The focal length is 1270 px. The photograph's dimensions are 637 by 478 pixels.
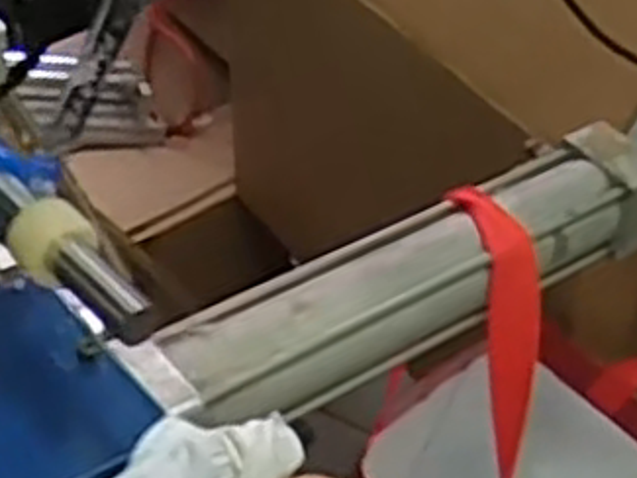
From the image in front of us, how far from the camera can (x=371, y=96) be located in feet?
3.610

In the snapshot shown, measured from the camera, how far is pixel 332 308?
525 millimetres

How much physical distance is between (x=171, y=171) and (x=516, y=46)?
0.557 meters

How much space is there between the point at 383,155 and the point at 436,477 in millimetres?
326

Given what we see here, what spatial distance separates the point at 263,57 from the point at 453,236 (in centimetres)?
63.2

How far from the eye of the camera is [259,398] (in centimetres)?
49.4

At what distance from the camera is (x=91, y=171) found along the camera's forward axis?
51.13 inches

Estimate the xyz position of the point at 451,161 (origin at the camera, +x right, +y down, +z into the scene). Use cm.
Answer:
(11.1, -6.4, 105.6)

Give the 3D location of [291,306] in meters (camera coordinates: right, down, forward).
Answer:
(-0.011, 0.028, 0.525)

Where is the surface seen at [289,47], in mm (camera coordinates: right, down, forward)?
(-26, -169, 1144)

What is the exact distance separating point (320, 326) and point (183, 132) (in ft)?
2.907

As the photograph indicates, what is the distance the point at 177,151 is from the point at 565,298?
60.4cm

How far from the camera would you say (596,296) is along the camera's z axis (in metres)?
0.841

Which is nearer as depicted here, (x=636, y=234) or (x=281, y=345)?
(x=281, y=345)

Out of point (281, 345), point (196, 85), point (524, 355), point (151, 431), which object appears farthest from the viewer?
point (196, 85)

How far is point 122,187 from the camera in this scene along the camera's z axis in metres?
1.285

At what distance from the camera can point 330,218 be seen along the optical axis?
117.1 centimetres

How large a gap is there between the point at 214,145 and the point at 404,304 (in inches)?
32.09

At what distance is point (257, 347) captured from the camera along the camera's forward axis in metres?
0.508

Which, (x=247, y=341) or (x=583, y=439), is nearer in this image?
(x=247, y=341)

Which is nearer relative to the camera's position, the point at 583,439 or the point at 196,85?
the point at 583,439

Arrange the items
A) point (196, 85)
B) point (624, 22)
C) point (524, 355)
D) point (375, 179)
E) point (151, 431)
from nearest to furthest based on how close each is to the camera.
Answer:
point (151, 431)
point (524, 355)
point (624, 22)
point (375, 179)
point (196, 85)

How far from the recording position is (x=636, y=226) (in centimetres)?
60.7
